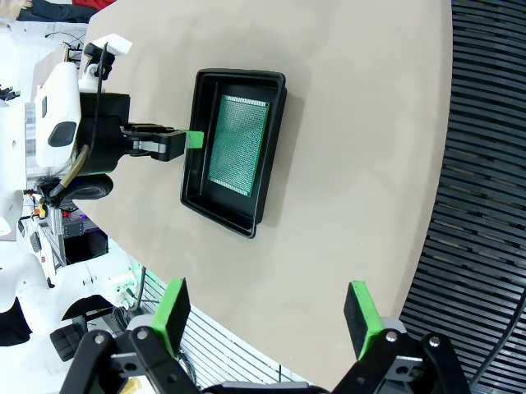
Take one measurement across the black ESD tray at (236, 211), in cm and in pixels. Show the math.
Physical size ~ 19.1 cm
Edge pixels: (219, 224), (244, 70)
Size in the image = sqrt((244 - 219)**2 + (224 - 70)**2) = 156 px
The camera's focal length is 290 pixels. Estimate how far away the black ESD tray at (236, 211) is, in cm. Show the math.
Distance = focal length * physical size / size in the image = 290 * 19.1 / 156 = 35.5 cm
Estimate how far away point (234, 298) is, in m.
0.415
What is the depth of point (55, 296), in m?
0.658
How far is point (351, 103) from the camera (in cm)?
27.7
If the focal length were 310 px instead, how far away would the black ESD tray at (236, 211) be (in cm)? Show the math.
Distance = focal length * physical size / size in the image = 310 * 19.1 / 156 = 38.0 cm
